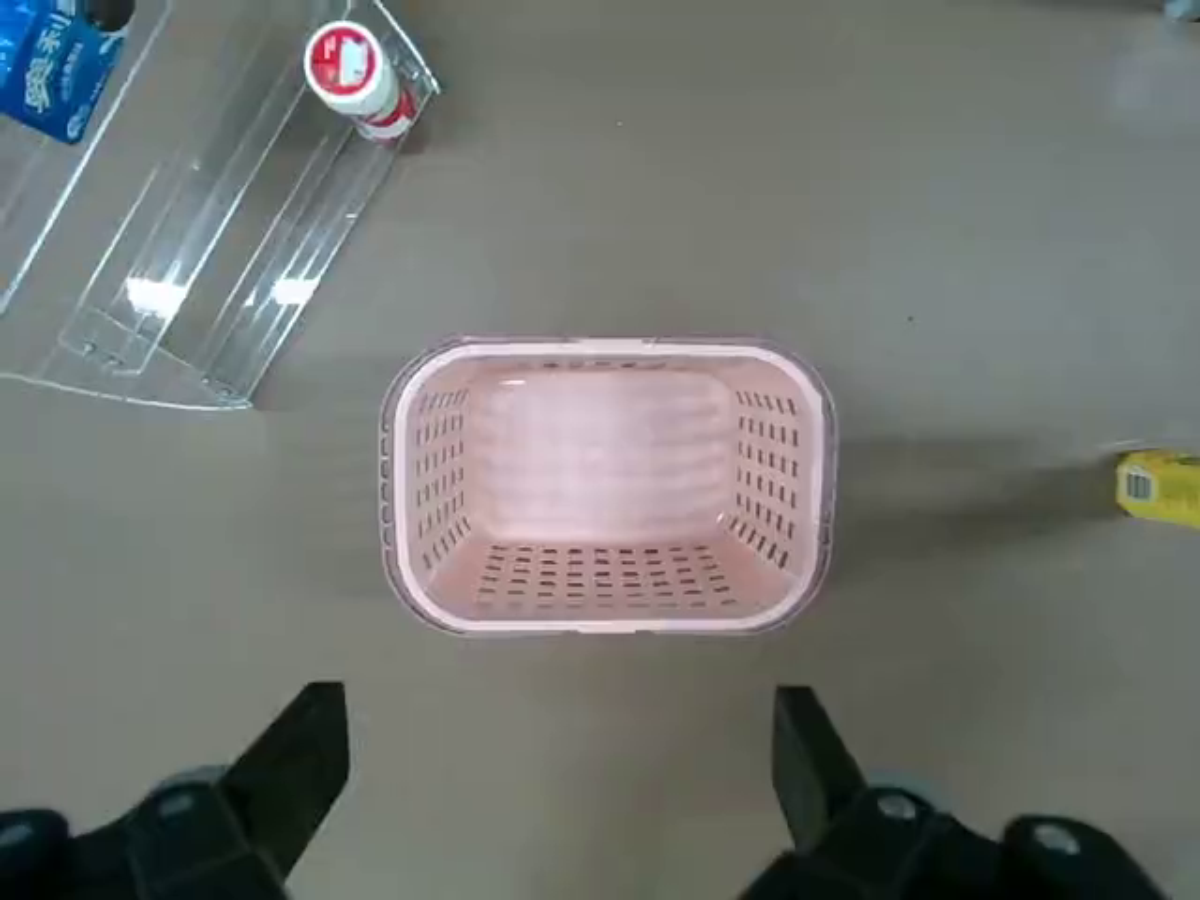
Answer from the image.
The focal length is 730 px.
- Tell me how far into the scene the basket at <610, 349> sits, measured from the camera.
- 475 mm
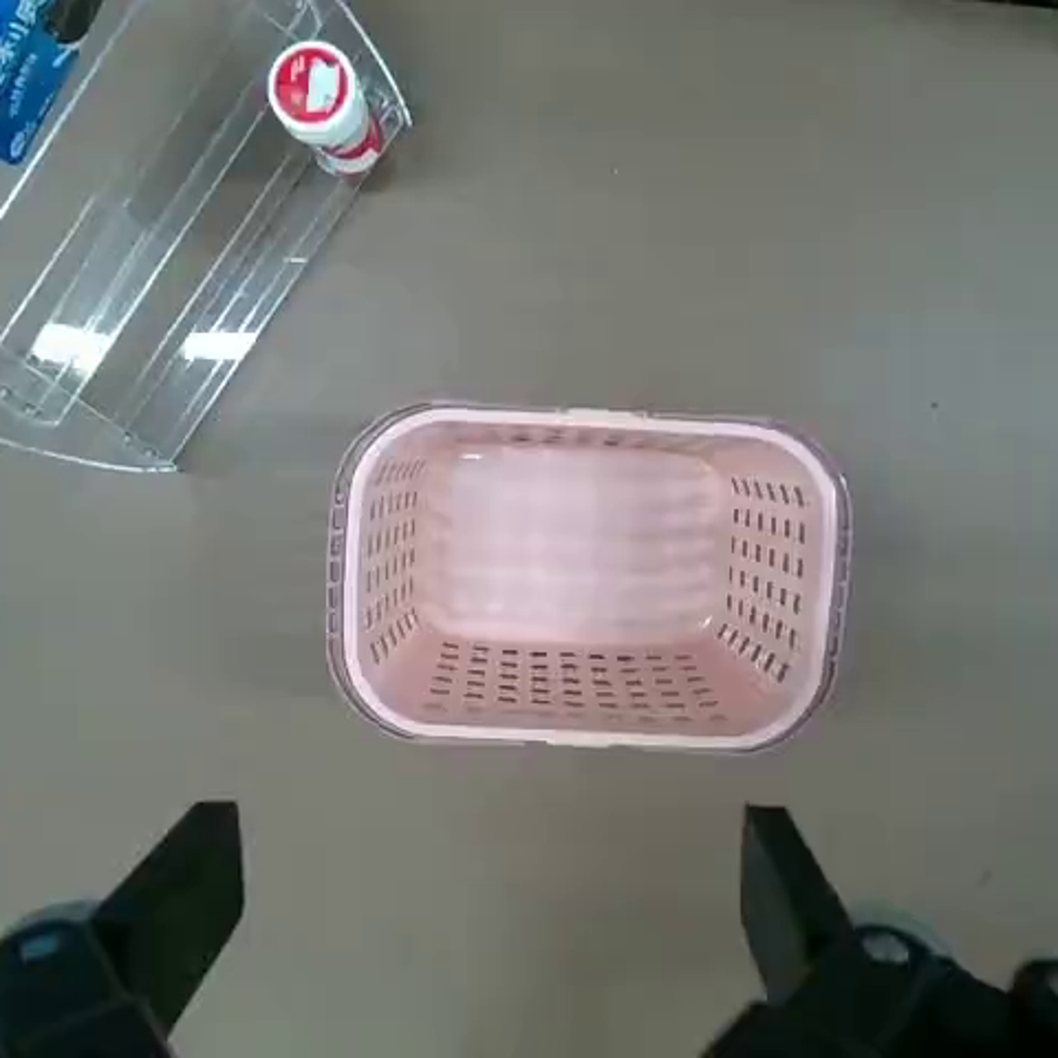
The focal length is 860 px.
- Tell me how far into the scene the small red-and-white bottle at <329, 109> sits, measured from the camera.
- 512 mm
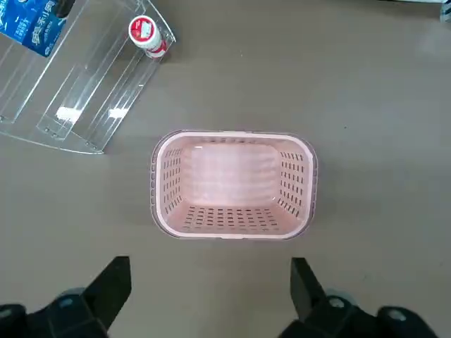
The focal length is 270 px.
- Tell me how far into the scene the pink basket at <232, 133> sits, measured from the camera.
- 491 mm
